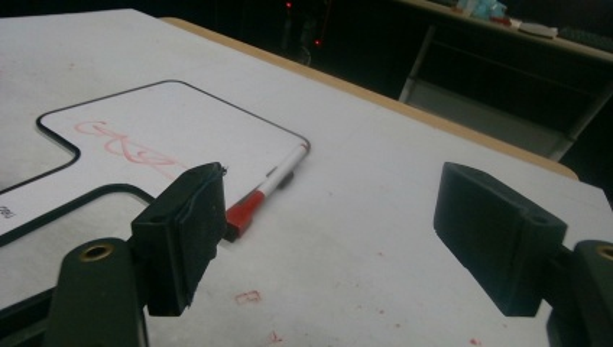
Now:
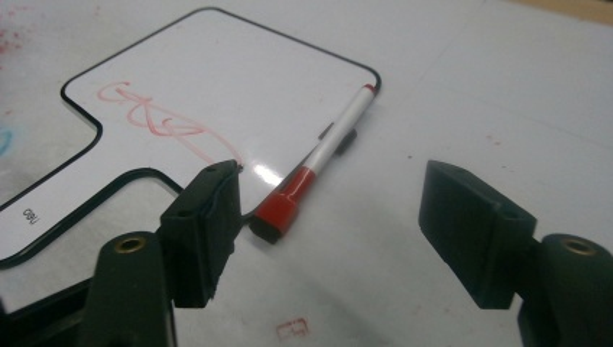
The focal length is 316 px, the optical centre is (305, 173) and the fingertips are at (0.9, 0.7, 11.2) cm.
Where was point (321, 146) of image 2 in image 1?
[269, 180]
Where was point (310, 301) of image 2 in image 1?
[261, 280]
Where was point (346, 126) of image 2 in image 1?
[287, 168]
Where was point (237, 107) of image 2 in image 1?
[202, 150]
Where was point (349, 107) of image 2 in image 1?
[289, 157]
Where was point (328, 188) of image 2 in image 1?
[273, 209]
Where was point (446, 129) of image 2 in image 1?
[355, 179]
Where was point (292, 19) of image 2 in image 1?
[244, 99]
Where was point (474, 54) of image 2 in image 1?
[372, 137]
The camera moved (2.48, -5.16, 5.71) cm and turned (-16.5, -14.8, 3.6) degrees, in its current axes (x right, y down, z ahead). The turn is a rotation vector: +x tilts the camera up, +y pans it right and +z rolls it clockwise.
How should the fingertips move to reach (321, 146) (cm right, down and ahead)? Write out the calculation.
Match in image 1: (269, 180)
Lens distortion: small
Corrected for the turn = (269, 180) rotated by (16.5, 14.8, -3.6) degrees = (349, 86)
Disparity in y = 86 − 146 = -60 px
Pixels from centre = 86 − 173 = -87 px
Depth = (focal length × move down − pixels from centre × move ahead) ÷ disparity = (316 × (-5.16) − (-87) × 5.71) ÷ (-60) = (-1630.56 − (-496.77)) ÷ (-60) = -1133.79 ÷ (-60) = 18.9 cm
Right of the camera = (x − centre x) × depth ÷ focal length = (321 − 305) × 18.9 ÷ 316 = 1.0 cm
Down from the camera = (y − centre y) × depth ÷ focal length = (146 − 173) × 18.9 ÷ 316 = -1.6 cm
Offset = (right, down, depth) − fingertips = (1.0, -1.6, 18.9) − (0.9, 0.7, 11.2) = (0.1, -2.3, 7.7) cm
Would closing now pinch that exact spot? no
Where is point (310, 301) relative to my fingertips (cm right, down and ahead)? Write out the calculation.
Match in image 1: (261, 280)
Lens distortion: small
Corrected for the turn = (261, 280) rotated by (16.5, 14.8, -3.6) degrees = (347, 185)
Disparity in y = 185 − 301 = -116 px
Pixels from centre = 185 − 173 = 12 px
Depth = (focal length × move down − pixels from centre × move ahead) ÷ disparity = (316 × (-5.16) − 12 × 5.71) ÷ (-116) = (-1630.56 − 68.52) ÷ (-116) = -1699.08 ÷ (-116) = 14.6 cm
Right of the camera = (x − centre x) × depth ÷ focal length = (310 − 305) × 14.6 ÷ 316 = 0.2 cm
Down from the camera = (y − centre y) × depth ÷ focal length = (301 − 173) × 14.6 ÷ 316 = 5.9 cm
Offset = (right, down, depth) − fingertips = (0.2, 5.9, 14.6) − (0.9, 0.7, 11.2) = (-0.7, 5.2, 3.4) cm
Would closing now pinch that exact spot? no
